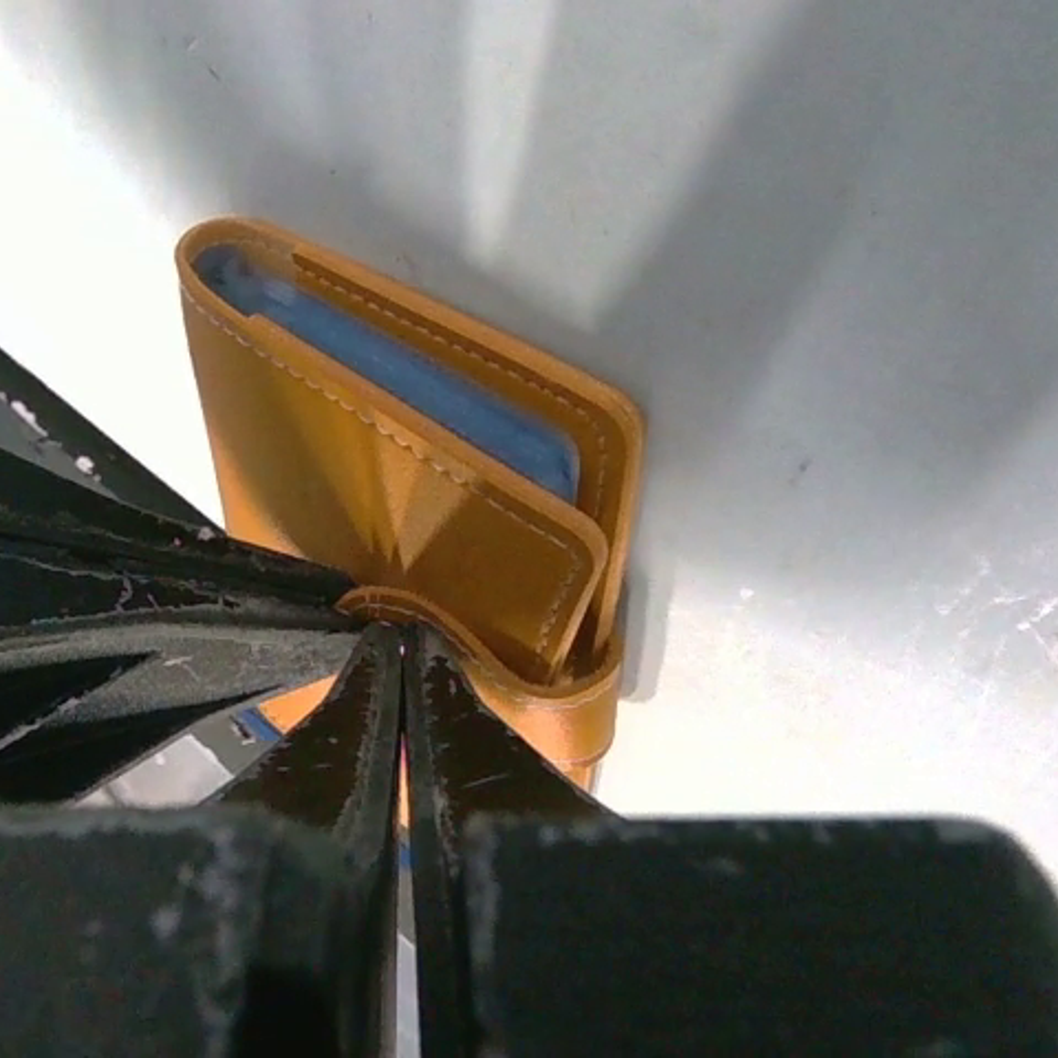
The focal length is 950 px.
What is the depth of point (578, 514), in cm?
11.3
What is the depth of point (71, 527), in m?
0.119
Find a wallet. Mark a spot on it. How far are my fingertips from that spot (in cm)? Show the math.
Where the fingertips would meet: at (405, 642), depth ~ 14.9 cm
Wallet: at (424, 452), depth ~ 11.9 cm
Forward = object depth - fingertip depth = 11.9 - 14.9 = -3.0 cm
Right of the fingertips ~ 0.2 cm
Down from the fingertips ~ -2.7 cm
Total distance = sqrt(forward**2 + right**2 + down**2) = sqrt((-3.0)**2 + 0.2**2 + (-2.7)**2) = 4.0 cm
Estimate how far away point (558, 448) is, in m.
0.115
